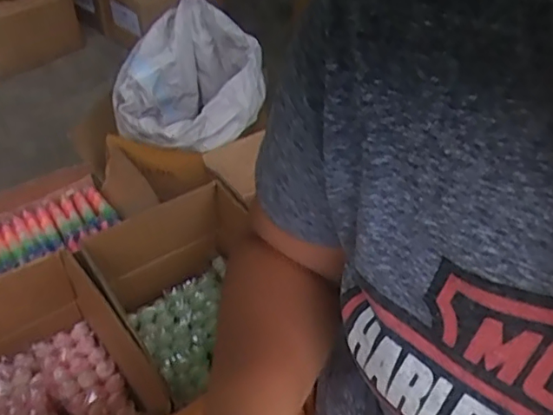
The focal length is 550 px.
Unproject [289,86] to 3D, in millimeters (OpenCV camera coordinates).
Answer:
(7, -64, 294)

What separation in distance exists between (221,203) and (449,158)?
83.3 cm

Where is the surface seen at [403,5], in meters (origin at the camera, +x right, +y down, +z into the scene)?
(0.053, -0.084, 0.230)

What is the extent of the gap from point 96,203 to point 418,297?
1.006 m

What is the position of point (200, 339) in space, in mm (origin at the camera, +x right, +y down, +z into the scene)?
(-130, 228, 961)

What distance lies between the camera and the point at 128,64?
1224mm

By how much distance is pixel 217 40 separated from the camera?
1.306m

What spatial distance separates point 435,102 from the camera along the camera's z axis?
8.98 inches

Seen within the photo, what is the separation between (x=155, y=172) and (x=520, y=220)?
1.025 meters

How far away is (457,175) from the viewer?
0.228m

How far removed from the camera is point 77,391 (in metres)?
0.886

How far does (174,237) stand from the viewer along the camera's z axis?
1002mm

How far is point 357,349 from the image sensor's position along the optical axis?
0.960 feet

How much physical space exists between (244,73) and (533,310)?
3.241ft

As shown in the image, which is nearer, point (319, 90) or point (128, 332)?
point (319, 90)

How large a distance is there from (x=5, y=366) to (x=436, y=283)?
2.861 ft

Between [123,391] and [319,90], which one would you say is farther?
[123,391]

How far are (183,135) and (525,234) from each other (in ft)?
2.989

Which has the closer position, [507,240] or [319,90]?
[507,240]

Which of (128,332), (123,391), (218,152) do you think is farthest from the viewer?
(218,152)

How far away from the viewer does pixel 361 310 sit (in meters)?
0.285

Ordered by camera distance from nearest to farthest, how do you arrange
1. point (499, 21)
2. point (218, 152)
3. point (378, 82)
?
point (499, 21), point (378, 82), point (218, 152)

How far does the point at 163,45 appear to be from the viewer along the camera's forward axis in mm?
1239
